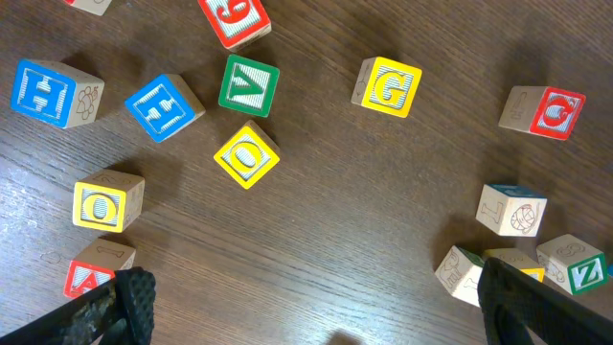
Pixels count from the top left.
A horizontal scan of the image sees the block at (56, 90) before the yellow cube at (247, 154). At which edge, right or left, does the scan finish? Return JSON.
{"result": "right"}
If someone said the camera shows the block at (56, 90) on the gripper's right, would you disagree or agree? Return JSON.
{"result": "disagree"}
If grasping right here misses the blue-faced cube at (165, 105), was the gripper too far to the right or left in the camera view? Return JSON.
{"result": "right"}
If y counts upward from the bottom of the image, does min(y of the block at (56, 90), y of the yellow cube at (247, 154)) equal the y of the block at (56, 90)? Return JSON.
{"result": "no"}
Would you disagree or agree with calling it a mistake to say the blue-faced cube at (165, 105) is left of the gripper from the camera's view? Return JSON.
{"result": "disagree"}
